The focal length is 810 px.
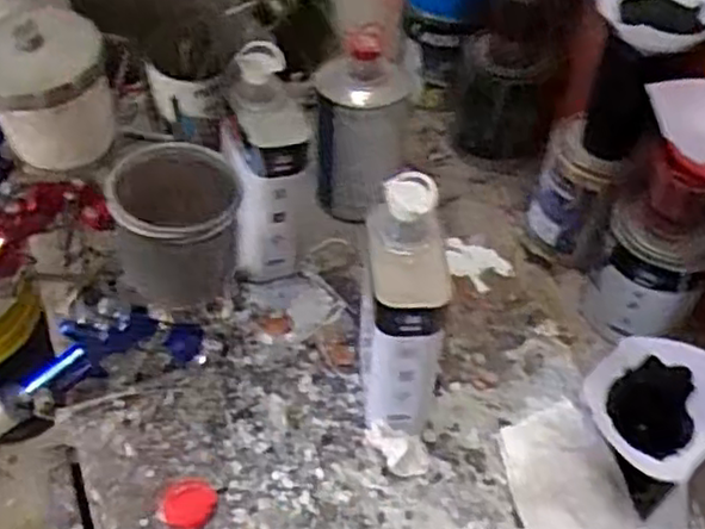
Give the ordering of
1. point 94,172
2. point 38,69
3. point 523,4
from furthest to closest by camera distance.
1. point 523,4
2. point 94,172
3. point 38,69

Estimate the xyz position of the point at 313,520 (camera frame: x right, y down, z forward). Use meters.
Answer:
(-0.033, 0.213, 0.665)

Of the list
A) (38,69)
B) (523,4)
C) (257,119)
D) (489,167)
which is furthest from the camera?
(489,167)

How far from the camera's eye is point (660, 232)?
0.729 meters

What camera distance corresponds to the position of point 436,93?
97.7 centimetres

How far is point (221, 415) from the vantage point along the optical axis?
28.48 inches

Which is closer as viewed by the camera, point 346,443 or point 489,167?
point 346,443

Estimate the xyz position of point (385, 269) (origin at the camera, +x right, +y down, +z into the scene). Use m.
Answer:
(0.026, 0.004, 0.633)

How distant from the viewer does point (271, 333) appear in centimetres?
79.3

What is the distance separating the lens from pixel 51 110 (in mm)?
592

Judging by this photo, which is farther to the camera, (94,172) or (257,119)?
(257,119)

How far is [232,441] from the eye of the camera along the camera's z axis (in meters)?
0.708

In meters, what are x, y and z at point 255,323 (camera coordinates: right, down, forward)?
(-0.096, 0.059, 0.803)

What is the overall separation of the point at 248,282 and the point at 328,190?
0.149 meters

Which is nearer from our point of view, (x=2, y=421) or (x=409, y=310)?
(x=409, y=310)

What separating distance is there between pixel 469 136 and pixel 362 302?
26.5cm

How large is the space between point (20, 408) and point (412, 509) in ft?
1.186

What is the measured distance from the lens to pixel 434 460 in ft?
2.322

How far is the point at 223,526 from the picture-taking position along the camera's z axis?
0.657m

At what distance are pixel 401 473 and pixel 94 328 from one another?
288mm

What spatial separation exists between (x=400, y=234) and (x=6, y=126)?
0.316m

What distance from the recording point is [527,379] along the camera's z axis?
781 mm

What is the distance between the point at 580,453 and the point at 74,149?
477mm
